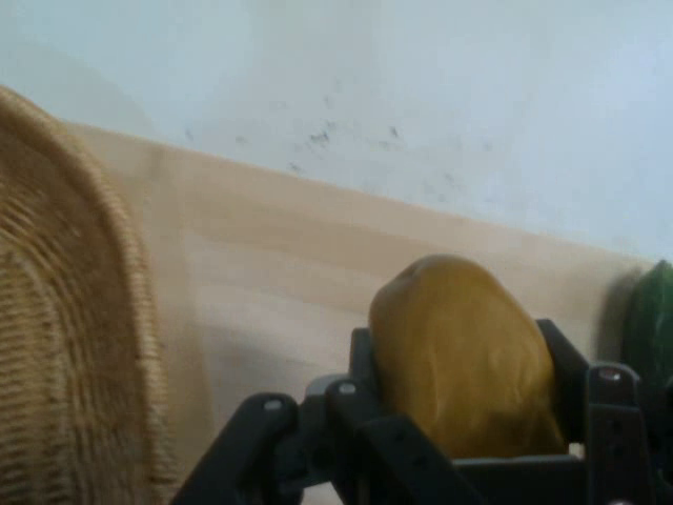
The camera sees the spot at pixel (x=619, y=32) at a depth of 43.5 centimetres.
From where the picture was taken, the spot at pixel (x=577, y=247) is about 37.1 centimetres away.
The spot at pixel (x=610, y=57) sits 42.6 centimetres from the camera.
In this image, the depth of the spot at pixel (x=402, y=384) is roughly 14.8 centimetres.
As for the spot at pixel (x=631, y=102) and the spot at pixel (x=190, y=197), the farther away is the spot at pixel (x=631, y=102).
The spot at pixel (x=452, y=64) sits 39.8 centimetres from the camera.
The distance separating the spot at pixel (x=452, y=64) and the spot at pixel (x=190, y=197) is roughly 18.4 centimetres.
